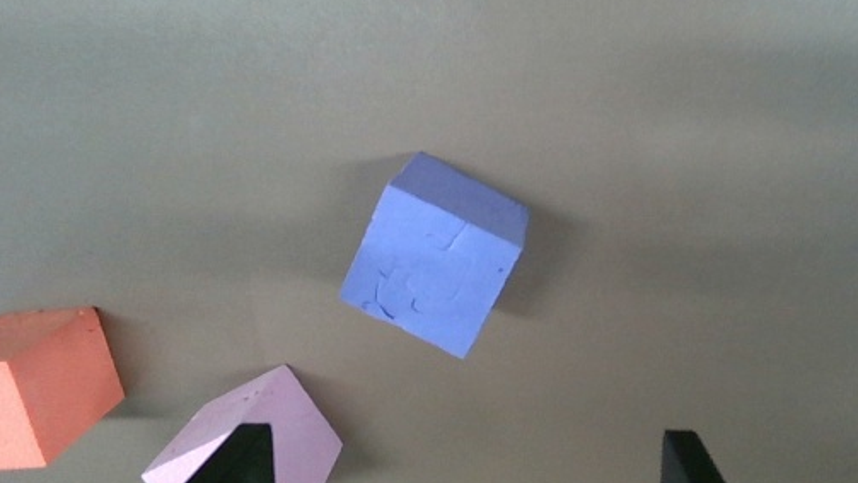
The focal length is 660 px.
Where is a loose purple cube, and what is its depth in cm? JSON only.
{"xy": [434, 255], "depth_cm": 27.8}
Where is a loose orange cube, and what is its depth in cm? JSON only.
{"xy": [36, 386], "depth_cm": 32.2}
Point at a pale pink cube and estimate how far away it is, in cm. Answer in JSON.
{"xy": [299, 439], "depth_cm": 34.7}
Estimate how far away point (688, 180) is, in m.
0.322
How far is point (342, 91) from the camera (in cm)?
32.0
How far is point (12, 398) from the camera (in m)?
0.313
